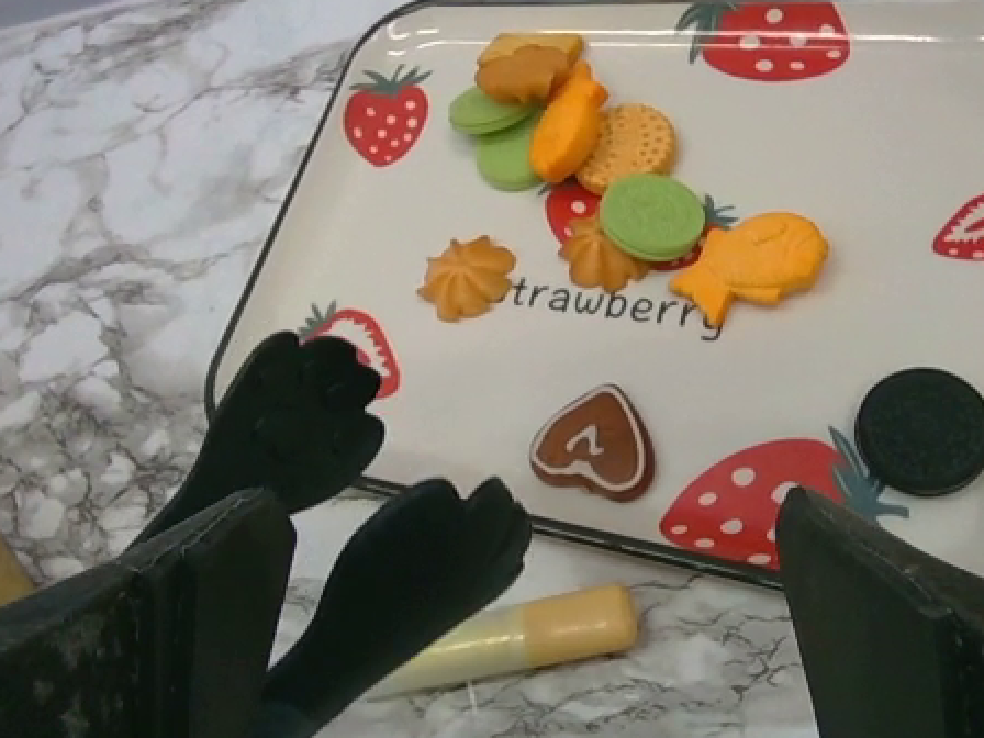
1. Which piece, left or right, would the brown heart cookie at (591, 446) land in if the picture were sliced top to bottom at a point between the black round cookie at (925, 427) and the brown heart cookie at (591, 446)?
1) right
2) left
2
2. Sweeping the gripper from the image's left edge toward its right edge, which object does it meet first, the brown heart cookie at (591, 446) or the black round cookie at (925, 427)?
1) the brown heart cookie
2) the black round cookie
1
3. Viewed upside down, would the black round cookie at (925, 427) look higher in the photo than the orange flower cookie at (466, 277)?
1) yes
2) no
1
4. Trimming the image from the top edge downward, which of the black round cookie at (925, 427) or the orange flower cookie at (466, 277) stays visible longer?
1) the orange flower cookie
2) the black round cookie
2
